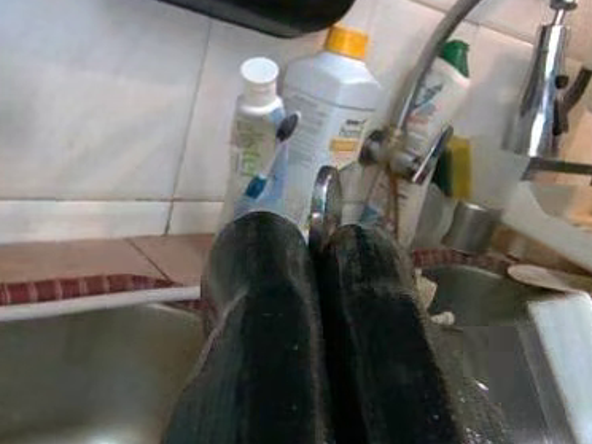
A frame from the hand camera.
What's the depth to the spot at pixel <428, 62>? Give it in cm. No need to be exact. 69 cm.
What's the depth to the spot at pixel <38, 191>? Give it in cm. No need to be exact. 50 cm.
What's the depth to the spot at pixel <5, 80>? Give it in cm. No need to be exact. 44 cm.
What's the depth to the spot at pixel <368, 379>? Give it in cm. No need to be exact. 6 cm.
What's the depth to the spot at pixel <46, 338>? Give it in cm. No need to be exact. 45 cm.
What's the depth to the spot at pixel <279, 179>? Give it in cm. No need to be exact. 53 cm.
